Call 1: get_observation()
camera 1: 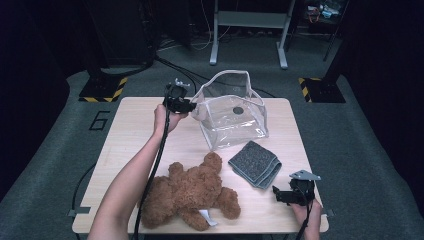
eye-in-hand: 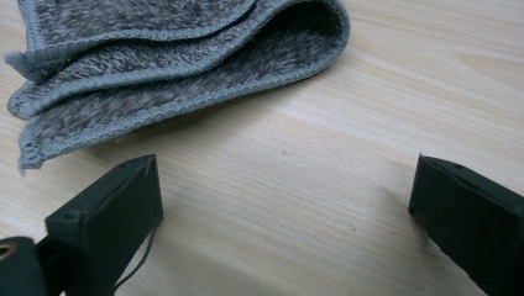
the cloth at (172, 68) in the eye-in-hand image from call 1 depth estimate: 11.0 centimeters.
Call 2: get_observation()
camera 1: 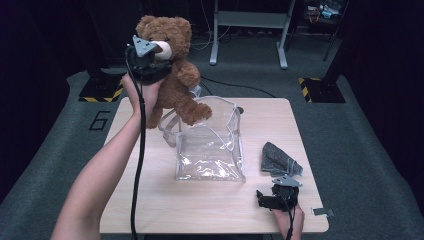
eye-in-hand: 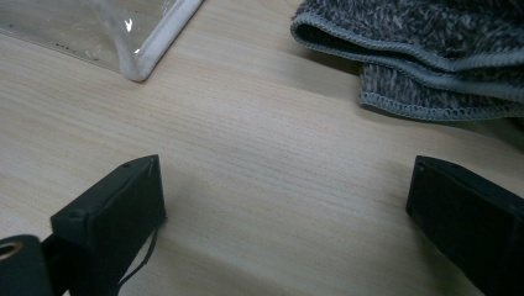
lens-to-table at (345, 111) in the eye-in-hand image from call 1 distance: 12.4 centimeters.
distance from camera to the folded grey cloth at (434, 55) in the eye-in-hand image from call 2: 10.8 centimeters.
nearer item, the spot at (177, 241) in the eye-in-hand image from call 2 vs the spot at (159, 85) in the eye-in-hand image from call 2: The spot at (177, 241) in the eye-in-hand image from call 2.
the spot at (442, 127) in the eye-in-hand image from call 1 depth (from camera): 11.8 centimeters.
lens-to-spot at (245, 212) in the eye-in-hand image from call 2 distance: 9.9 centimeters.
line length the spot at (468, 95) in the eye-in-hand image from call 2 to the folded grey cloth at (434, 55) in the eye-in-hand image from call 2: 2.1 centimeters.
